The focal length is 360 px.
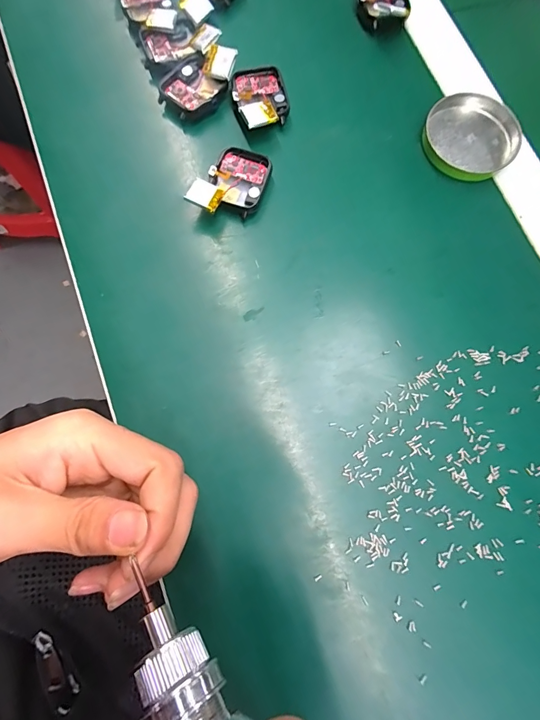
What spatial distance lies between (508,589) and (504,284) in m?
0.18

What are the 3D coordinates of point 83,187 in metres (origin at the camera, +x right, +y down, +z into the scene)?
(-0.131, -0.121, 0.253)

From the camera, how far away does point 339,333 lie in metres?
0.23

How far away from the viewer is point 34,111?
26.7 cm

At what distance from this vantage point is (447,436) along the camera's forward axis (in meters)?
0.22

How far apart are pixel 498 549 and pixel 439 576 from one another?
0.123 feet

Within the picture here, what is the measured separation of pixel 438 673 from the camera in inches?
7.54

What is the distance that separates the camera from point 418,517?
20.7 centimetres

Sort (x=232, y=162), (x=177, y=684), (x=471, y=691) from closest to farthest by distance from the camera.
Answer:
1. (x=177, y=684)
2. (x=471, y=691)
3. (x=232, y=162)

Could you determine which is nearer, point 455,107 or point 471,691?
point 471,691

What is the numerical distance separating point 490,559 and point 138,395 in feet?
0.74

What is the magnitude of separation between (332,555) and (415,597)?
50mm

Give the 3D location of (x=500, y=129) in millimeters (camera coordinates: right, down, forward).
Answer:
(168, -169, 263)

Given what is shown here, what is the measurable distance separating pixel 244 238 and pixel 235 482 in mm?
160

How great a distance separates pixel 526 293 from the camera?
0.24 meters

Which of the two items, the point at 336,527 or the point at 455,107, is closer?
the point at 336,527

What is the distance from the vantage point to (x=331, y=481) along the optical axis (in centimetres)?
21.1

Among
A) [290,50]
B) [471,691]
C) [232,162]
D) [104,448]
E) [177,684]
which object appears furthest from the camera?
[290,50]

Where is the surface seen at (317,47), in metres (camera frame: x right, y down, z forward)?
(0.038, -0.247, 0.284)

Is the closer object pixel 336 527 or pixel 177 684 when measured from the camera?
pixel 177 684

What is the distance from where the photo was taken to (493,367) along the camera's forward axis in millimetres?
228

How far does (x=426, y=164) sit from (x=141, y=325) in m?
0.23

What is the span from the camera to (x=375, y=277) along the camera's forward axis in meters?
0.24
